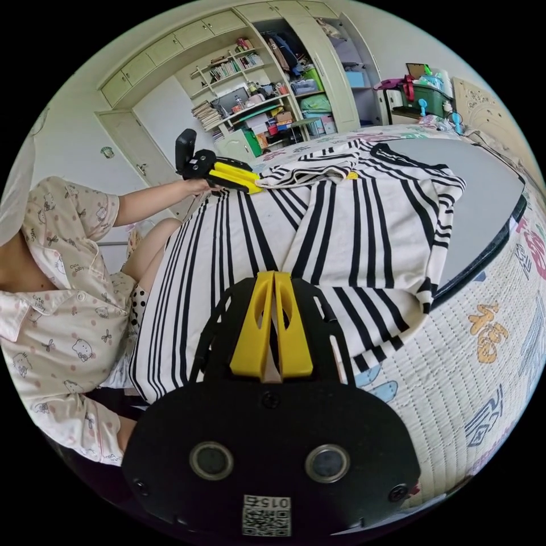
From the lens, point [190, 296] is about 34 centimetres away.
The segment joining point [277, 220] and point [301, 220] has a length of 6 centimetres.
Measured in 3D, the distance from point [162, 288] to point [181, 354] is 26 centimetres.
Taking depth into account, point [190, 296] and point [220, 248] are 14 centimetres apart.
